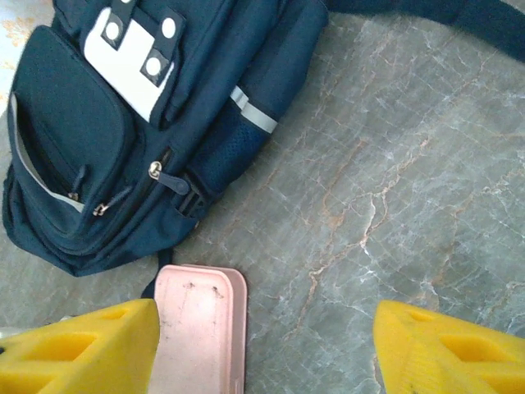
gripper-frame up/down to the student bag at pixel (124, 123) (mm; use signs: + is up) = 9
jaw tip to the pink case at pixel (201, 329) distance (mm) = 198
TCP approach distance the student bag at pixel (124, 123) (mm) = 199
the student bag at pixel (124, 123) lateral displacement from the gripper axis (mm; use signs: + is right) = -119
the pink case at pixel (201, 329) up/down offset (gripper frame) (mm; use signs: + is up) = -146
